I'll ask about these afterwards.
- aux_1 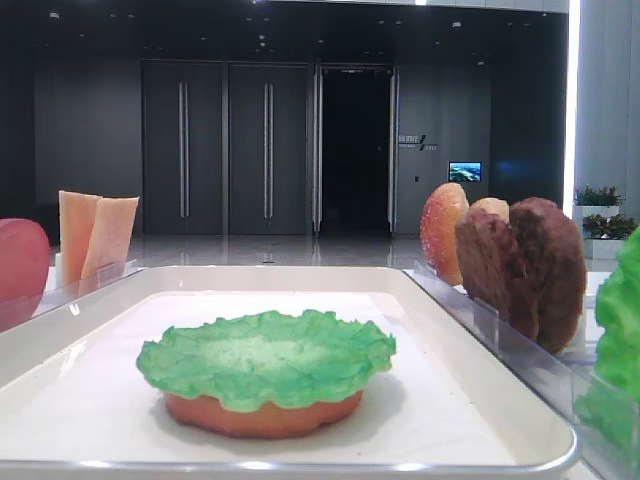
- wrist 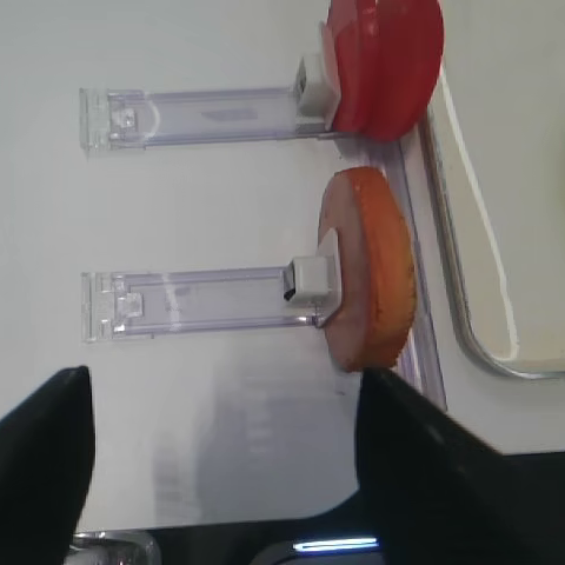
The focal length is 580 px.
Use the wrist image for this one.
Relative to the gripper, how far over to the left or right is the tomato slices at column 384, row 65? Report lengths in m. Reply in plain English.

Best guess: 0.080 meters right.

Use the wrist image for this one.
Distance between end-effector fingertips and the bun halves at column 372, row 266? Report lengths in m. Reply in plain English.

My estimate: 0.120 meters.

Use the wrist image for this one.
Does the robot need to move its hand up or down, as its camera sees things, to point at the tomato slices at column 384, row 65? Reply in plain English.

That's a move up.

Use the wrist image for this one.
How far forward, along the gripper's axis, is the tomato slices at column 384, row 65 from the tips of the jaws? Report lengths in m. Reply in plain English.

I'd say 0.193 meters.

